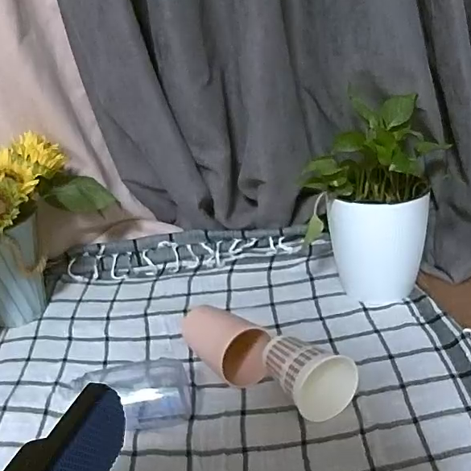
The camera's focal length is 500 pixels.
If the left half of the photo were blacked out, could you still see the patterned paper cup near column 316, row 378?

Yes

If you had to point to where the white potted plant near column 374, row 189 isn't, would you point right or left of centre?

Left

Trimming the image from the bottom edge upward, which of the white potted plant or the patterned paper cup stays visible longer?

The white potted plant

